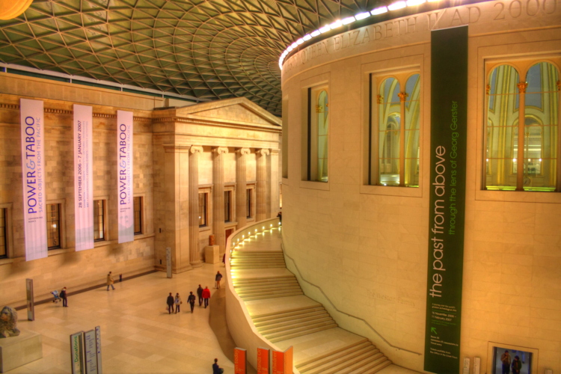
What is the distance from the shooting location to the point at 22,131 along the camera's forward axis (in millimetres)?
20422

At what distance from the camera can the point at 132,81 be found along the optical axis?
3475cm

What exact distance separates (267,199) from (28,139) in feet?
70.6

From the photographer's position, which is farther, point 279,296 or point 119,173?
point 119,173

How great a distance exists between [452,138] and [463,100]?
127cm

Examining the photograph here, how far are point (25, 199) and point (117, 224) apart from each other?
595 cm

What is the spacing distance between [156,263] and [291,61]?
17.2m

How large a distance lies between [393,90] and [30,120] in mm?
18855

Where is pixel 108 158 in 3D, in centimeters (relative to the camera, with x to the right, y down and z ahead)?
(-1087, -181, 2558)

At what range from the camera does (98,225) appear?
83.8ft

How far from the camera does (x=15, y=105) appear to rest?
20.6 m

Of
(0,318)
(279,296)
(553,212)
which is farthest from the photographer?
(279,296)

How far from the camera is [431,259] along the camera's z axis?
1426 cm

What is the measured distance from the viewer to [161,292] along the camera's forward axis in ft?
78.0

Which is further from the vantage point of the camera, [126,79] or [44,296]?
[126,79]

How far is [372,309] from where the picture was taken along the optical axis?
15984 mm

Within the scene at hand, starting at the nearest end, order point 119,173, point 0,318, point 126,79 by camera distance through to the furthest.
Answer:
point 0,318 → point 119,173 → point 126,79

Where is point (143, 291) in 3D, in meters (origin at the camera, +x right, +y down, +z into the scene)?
(-8.11, 6.16, 23.97)

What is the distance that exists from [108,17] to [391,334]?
2387 cm

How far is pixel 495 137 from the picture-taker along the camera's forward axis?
21250 mm

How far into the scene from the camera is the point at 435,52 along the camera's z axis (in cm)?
1393

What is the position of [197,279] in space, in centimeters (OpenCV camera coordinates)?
(-543, 607, 2667)

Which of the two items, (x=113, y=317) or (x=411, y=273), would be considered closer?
(x=411, y=273)
